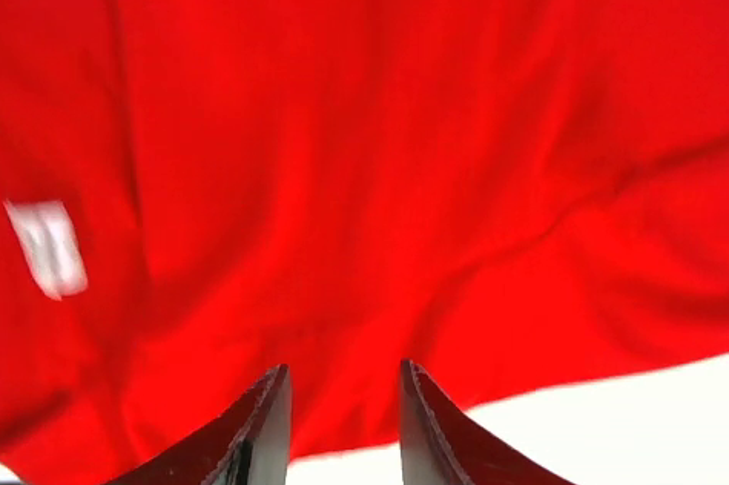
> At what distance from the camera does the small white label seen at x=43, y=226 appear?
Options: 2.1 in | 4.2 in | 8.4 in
8.4 in
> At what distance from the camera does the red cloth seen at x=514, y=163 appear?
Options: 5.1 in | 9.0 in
9.0 in
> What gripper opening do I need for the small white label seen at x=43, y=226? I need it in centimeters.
1.9 cm
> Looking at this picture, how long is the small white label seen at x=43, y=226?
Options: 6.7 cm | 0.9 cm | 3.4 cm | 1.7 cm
3.4 cm
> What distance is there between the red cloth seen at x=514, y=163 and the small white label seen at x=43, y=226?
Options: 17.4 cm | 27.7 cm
17.4 cm
